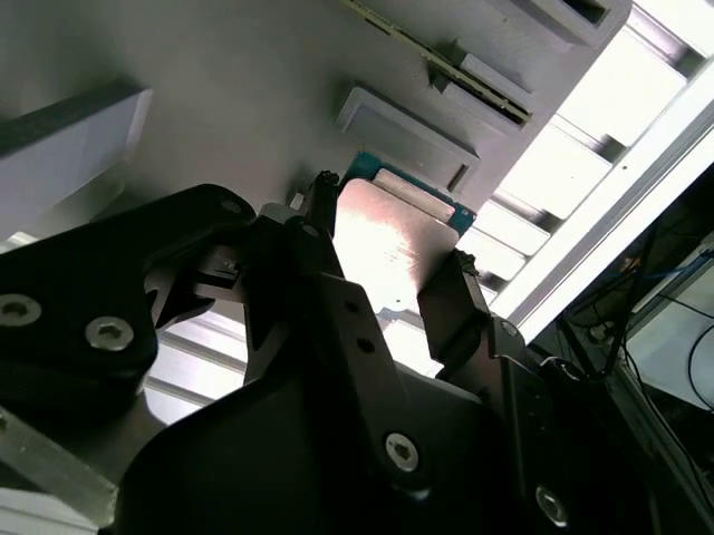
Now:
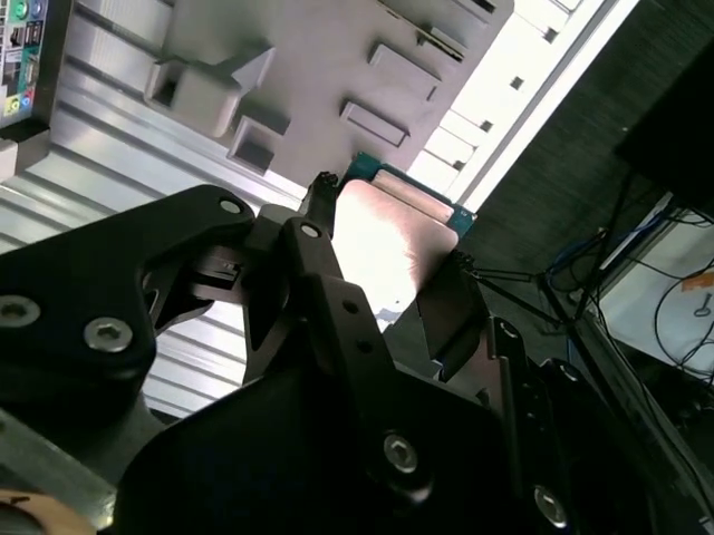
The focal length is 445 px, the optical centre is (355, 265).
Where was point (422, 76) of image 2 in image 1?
[438, 146]
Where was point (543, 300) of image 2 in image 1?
[563, 341]
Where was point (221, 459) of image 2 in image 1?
on the gripper
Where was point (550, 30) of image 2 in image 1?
[692, 55]
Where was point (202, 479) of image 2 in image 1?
on the gripper
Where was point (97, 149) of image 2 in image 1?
out of view
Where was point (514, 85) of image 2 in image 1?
[609, 156]
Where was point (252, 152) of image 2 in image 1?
hidden
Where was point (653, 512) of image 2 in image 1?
on the gripper
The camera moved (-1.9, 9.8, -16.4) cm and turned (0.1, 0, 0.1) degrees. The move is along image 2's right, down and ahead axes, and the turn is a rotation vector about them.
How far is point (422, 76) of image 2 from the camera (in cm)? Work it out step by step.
Match in image 1: (438, 146)
Lens distortion: small
Corrected for the turn = (438, 146) rotated by (-0.1, 0, -0.1) degrees = (438, 147)
Shift in y = 147 − 76 = 71 px
Pixels from centre = 147 − 265 = -118 px
Depth = (focal length × move down − pixels from centre × move ahead) / shift = (445 × 9.8 − (-118) × (-16.4)) / 71 = (4361 − 1935.2) / 71 = 2425.8 / 71 = 34.2 cm
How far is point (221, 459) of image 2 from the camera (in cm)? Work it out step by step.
Match in image 1: it moves with the camera, so can't triangulate
Depth by eye ≈ 5.8 cm
